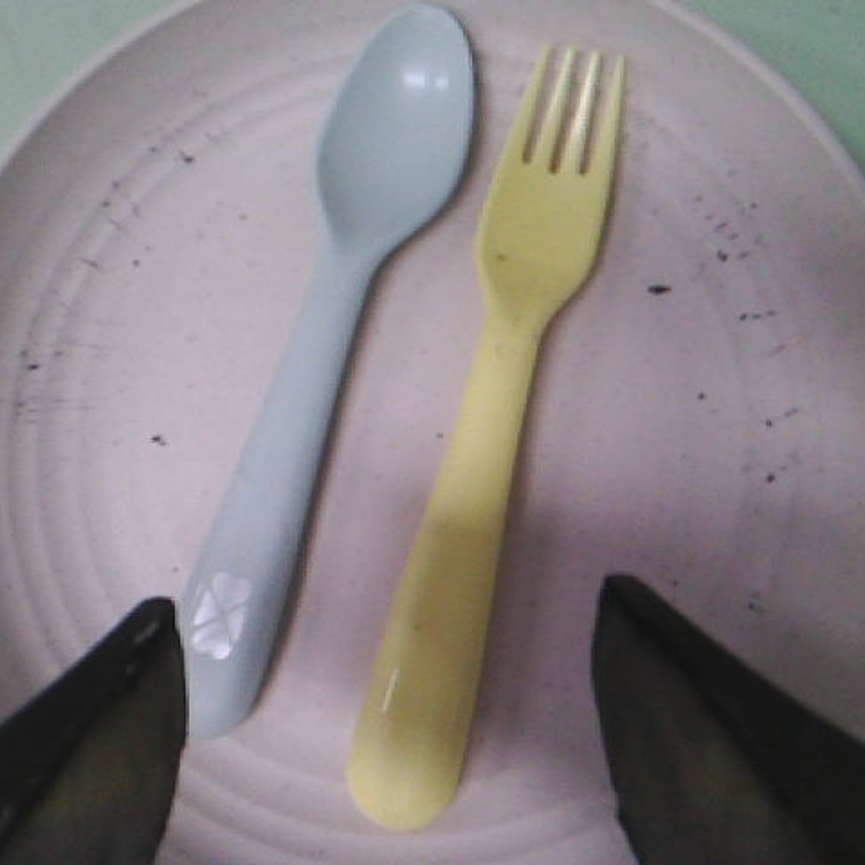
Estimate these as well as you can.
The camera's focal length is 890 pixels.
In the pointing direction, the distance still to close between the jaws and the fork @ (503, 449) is 6.8 cm.
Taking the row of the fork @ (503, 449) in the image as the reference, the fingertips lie below it.
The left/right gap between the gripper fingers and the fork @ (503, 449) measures 2.2 cm right.
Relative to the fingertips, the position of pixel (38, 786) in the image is lower.
